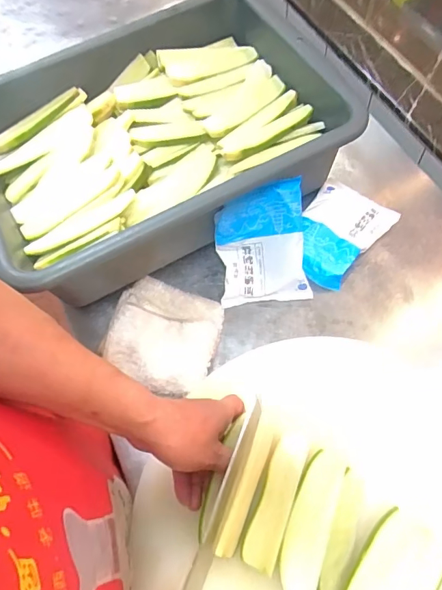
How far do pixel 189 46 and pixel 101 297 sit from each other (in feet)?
1.534

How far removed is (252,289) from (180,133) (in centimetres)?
26.4

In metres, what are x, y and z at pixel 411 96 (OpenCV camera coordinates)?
(0.345, -0.359, 0.809)

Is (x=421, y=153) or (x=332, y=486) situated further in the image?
(x=421, y=153)

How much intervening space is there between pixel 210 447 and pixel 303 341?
0.199 meters

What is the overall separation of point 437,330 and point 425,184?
11.35 inches

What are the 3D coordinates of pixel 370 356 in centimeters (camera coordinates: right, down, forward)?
(18.5, 7.6, 56.1)

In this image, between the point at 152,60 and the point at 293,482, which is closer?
the point at 293,482

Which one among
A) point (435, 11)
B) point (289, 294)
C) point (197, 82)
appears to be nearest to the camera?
point (289, 294)

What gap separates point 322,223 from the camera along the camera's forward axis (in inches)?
25.85

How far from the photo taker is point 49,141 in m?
0.699

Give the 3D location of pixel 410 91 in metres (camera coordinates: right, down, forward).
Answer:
(0.341, -0.367, 0.806)

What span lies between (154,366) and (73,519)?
0.275m

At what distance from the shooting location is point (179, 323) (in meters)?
0.606

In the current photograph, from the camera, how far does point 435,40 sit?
934 mm

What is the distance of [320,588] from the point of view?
44.8 cm

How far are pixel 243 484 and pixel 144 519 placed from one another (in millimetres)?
116

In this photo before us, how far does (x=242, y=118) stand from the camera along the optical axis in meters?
0.682

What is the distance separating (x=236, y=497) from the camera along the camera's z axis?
469 millimetres

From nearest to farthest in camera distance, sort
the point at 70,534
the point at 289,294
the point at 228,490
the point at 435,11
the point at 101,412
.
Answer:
1. the point at 70,534
2. the point at 101,412
3. the point at 228,490
4. the point at 289,294
5. the point at 435,11

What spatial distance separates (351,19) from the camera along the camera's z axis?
3.057 ft

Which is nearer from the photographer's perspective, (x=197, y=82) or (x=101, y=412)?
(x=101, y=412)

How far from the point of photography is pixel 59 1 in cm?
100.3
